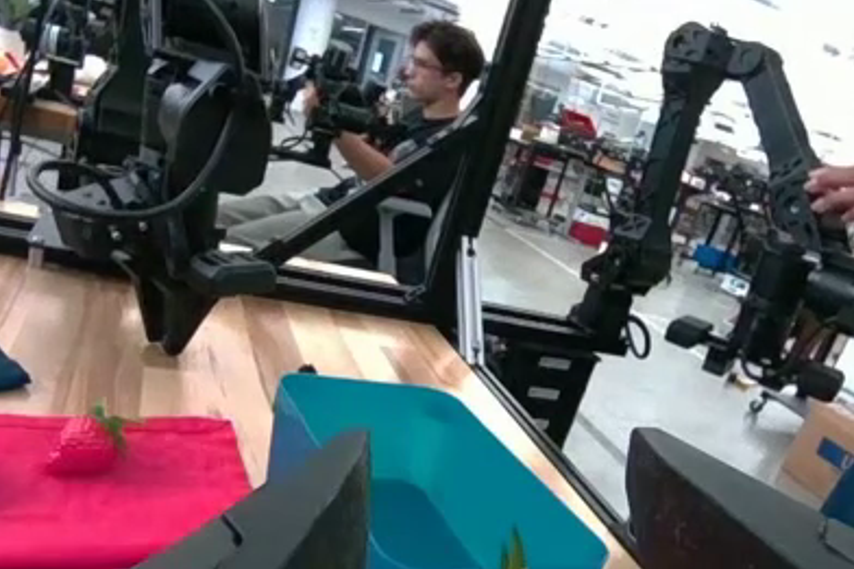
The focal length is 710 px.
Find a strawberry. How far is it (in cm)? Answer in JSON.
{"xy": [88, 452], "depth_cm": 38.8}
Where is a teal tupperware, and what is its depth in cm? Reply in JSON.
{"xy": [456, 491], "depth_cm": 46.1}
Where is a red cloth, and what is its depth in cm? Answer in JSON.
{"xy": [11, 533], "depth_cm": 32.7}
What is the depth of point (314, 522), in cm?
7.4
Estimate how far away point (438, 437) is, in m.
0.48
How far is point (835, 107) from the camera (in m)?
3.86
